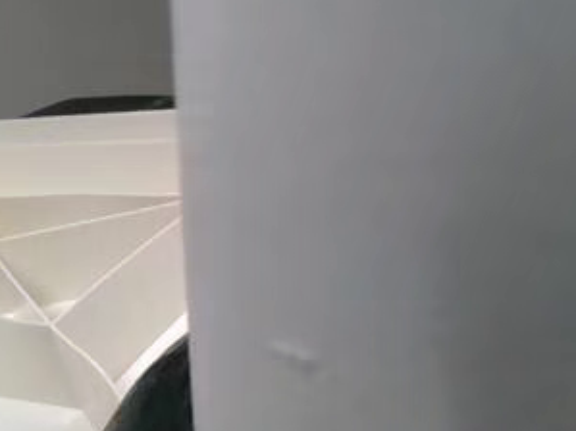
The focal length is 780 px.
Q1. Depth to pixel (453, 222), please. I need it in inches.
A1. Looks like 1.9 inches.

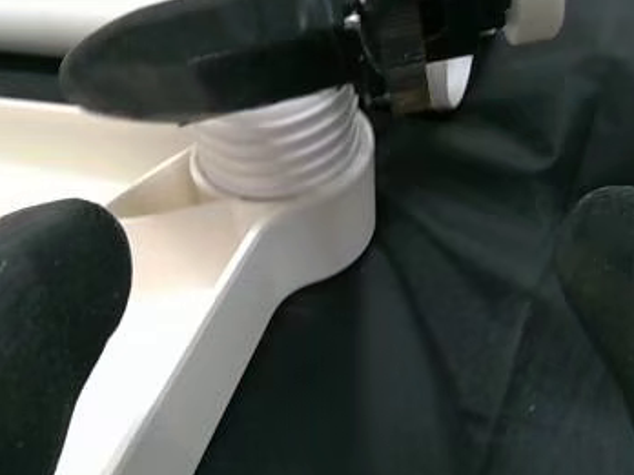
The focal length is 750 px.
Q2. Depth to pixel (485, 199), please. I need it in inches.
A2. Looks like 9.6 inches.

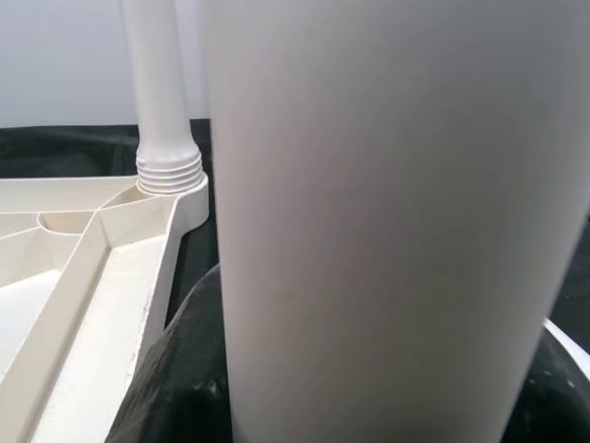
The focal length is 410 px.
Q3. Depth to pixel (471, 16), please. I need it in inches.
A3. Looks like 1.5 inches.

